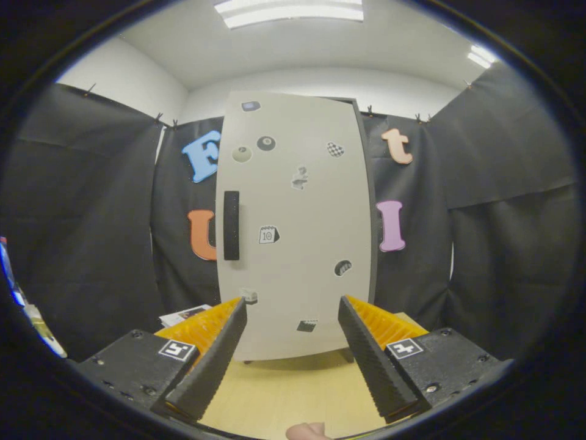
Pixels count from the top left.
From the camera, how far is the spot at pixel (167, 236)? Use a full sentence.
In this image, the depth of the spot at pixel (167, 236) is roughly 987 mm.
In the actual world, the spot at pixel (167, 236) is how far from the spot at pixel (242, 82)? Use a full sentence.
Between the spot at pixel (167, 236) and the spot at pixel (242, 82), the distance is 1722 mm.
Give the 3D distance separating the spot at pixel (164, 189) and the spot at pixel (436, 171). Use a full sentence.
From the spot at pixel (164, 189) to the spot at pixel (436, 171) it is 1679 mm.
Checking: how far is the spot at pixel (203, 87) from the spot at pixel (210, 205)? Use a full sentence.
The direct distance between the spot at pixel (203, 87) and the spot at pixel (210, 205) works out to 1669 mm.
700 mm: is the spot at pixel (203, 87) farther than that from the camera?
yes
Can you tell me which is farther away, the spot at pixel (242, 82) or the spot at pixel (436, 171)? Use a full sentence.
Out of the spot at pixel (242, 82) and the spot at pixel (436, 171), the one further from the camera is the spot at pixel (242, 82).
What's the camera depth reading for the spot at pixel (210, 205)? Use a full sentence.
The depth of the spot at pixel (210, 205) is 1041 mm.
